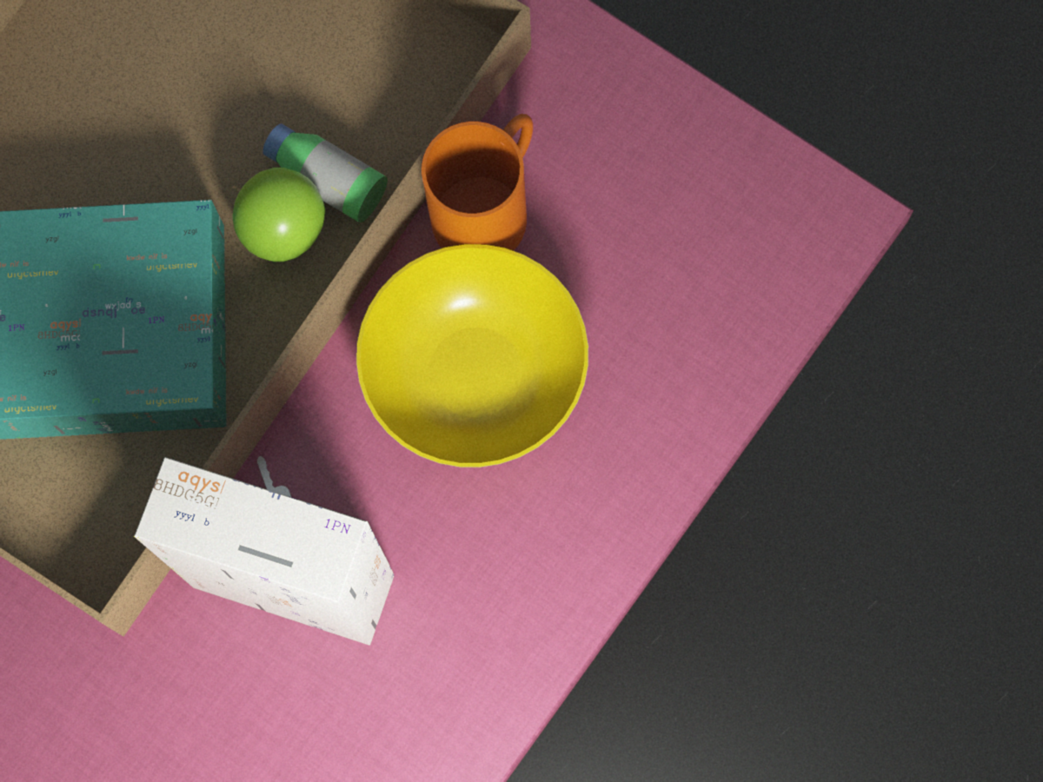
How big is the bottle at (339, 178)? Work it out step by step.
Real span ≈ 10.6 cm
Opposite edges: (268, 136), (378, 202)
Span in the image = sqrt((378 - 268)^2 + (202 - 136)^2) = 128 px
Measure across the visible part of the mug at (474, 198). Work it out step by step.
Real span ≈ 9.7 cm
Opposite edges: (473, 244), (478, 122)
Span in the image = sqrt((478 - 473)^2 + (244 - 122)^2) = 122 px
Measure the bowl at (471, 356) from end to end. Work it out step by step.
Real span ≈ 18.3 cm
Opposite edges: (357, 356), (587, 356)
Span in the image = 587 - 357 = 230 px
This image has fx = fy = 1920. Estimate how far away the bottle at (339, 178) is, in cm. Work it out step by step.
Depth = focal length * real span / span in the image = 1920 * 10.6 / 128 = 159.0 cm
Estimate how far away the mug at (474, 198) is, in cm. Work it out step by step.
Depth = focal length * real span / span in the image = 1920 * 9.7 / 122 = 152.7 cm
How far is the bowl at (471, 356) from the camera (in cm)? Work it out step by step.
Depth = focal length * real span / span in the image = 1920 * 18.3 / 230 = 152.8 cm
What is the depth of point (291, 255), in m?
1.56
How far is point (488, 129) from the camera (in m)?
1.51
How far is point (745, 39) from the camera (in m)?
2.60
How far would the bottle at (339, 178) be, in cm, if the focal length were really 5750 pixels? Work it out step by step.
Depth = focal length * real span / span in the image = 5750 * 10.6 / 128 = 476.2 cm
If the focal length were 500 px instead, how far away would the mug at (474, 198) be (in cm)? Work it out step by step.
Depth = focal length * real span / span in the image = 500 * 9.7 / 122 = 39.8 cm
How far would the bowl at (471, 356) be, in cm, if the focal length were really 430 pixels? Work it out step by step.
Depth = focal length * real span / span in the image = 430 * 18.3 / 230 = 34.2 cm
